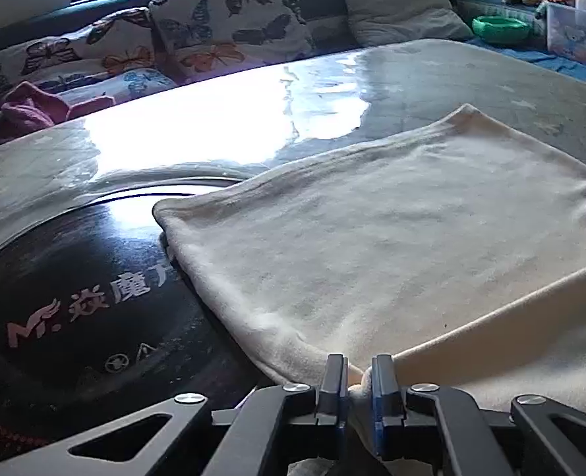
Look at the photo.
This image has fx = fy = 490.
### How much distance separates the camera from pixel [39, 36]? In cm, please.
155.7

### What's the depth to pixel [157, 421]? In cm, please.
9.3

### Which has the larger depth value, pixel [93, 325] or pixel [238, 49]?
pixel [238, 49]

